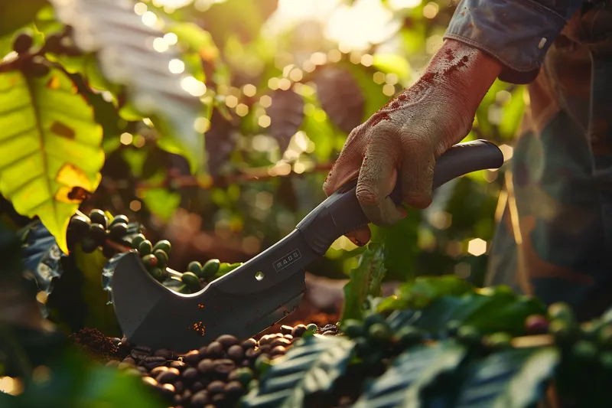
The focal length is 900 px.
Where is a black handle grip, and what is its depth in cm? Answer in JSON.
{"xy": [351, 210], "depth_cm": 92.1}
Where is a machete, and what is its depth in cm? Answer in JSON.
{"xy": [258, 275], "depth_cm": 89.8}
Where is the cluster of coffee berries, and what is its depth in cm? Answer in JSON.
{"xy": [99, 232], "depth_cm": 96.0}
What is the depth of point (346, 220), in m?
0.921
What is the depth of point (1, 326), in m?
0.628
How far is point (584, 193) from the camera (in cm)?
126.0
